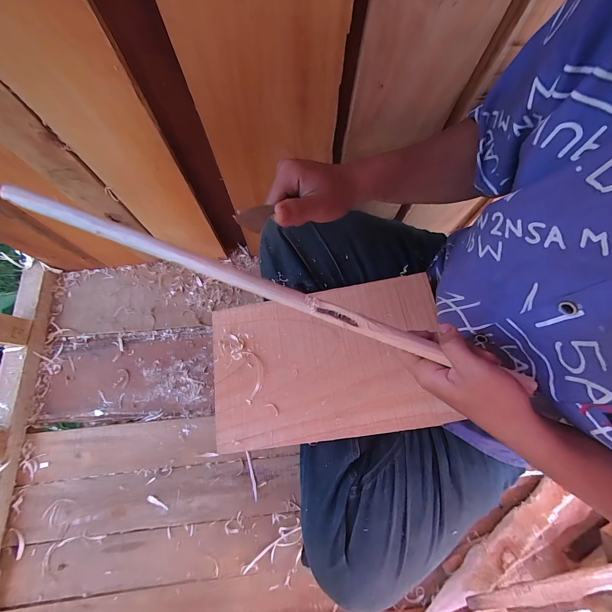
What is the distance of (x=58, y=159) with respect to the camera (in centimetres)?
35.6

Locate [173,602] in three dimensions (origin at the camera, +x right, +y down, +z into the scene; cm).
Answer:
(-22.1, 49.5, 46.5)

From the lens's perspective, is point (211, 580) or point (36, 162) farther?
point (211, 580)

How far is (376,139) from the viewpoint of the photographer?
0.376m

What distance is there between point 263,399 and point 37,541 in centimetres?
50.6

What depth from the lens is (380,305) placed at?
40.1 cm

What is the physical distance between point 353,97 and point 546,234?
0.254m

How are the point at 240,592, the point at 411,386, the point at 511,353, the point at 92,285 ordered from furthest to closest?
the point at 92,285, the point at 240,592, the point at 411,386, the point at 511,353

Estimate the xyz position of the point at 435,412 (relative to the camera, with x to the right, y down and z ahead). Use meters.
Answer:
(0.161, 0.132, 0.344)

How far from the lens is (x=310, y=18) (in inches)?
9.69

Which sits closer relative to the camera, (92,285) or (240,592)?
(240,592)

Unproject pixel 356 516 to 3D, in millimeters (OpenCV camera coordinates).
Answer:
(56, 236, 313)

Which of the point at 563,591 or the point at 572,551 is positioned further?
the point at 572,551

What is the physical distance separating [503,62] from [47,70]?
1.533 feet

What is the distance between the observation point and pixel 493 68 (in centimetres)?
31.3

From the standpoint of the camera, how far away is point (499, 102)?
0.291m

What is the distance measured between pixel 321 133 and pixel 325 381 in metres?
0.329

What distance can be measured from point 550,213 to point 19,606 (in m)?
0.904

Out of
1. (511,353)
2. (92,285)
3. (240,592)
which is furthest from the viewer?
(92,285)

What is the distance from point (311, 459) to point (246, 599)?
1.038 feet

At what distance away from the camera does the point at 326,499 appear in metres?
0.327

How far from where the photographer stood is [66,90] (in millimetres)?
283

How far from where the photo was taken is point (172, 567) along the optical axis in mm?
480
